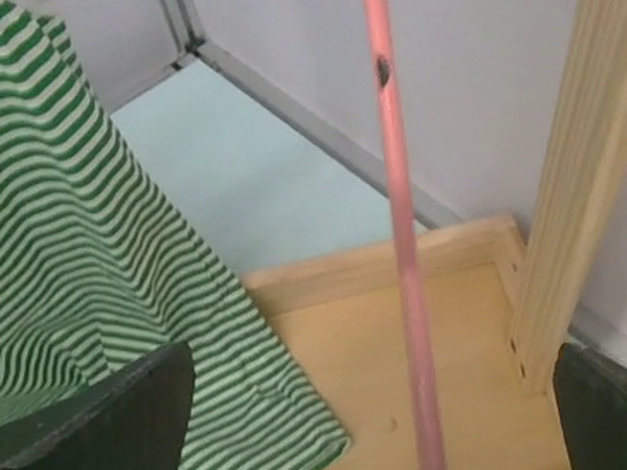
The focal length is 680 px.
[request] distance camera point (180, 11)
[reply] ~32 inches
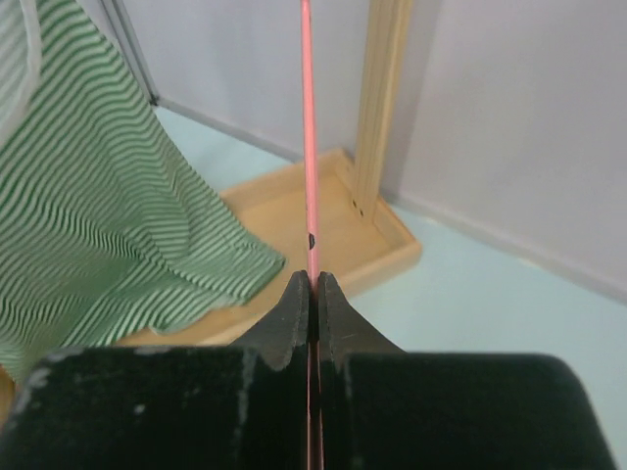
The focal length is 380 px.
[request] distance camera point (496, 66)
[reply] ~17 inches
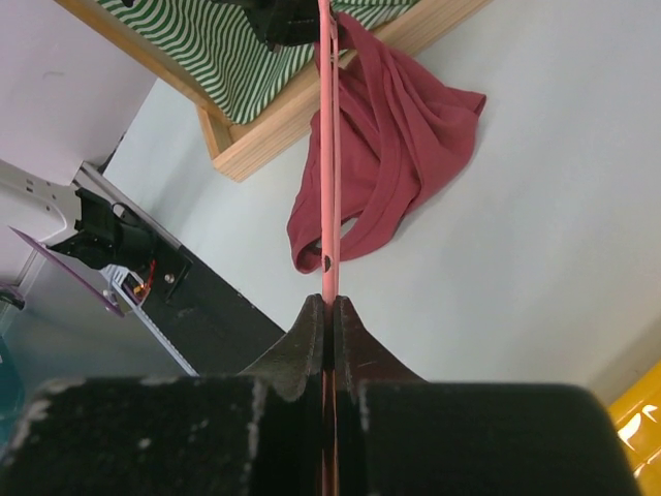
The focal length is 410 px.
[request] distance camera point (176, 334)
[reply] ~22 inches
